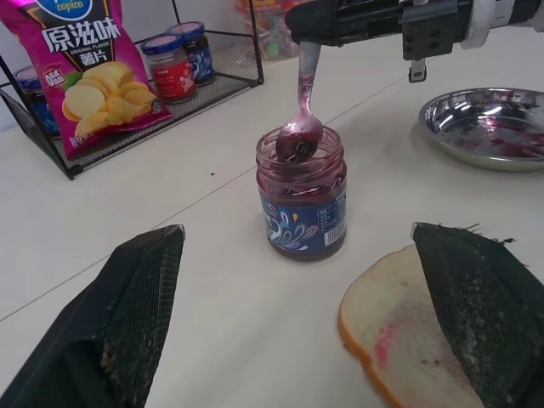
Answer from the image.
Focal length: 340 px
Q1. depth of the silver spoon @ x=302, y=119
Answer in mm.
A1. 209 mm

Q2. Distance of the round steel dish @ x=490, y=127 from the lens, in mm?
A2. 330 mm

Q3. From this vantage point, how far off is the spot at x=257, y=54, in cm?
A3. 49.2 cm

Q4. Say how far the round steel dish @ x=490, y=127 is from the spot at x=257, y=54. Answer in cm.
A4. 31.9 cm

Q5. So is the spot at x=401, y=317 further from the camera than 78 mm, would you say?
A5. Yes

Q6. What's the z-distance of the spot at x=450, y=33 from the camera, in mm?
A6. 201 mm

